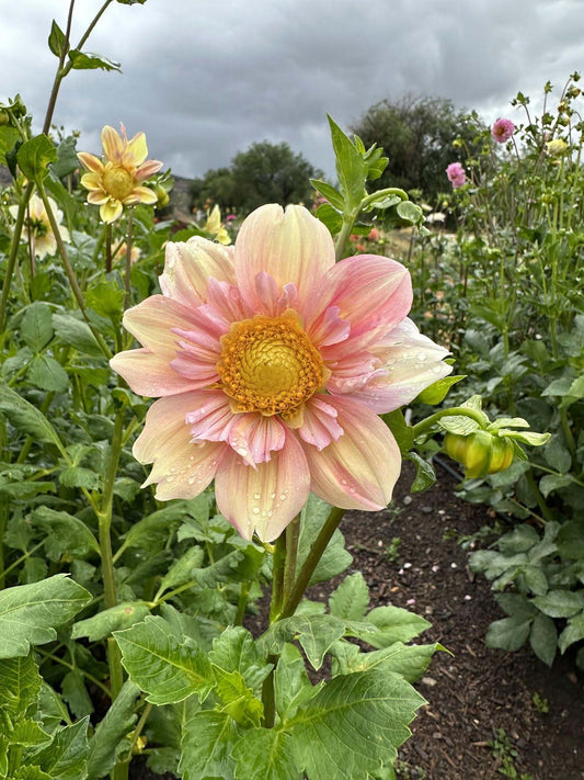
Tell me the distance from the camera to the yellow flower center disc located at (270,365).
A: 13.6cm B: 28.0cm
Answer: B
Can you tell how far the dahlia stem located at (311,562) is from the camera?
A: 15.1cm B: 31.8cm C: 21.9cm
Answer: B
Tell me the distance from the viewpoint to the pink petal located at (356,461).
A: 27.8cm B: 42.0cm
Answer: A
